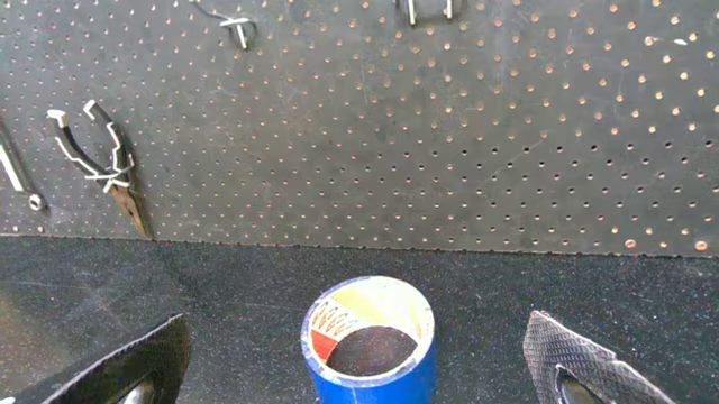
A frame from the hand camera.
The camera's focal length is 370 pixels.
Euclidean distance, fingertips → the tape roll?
20.6 centimeters

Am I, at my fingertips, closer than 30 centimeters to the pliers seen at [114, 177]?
no

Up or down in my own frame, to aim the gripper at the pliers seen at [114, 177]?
down

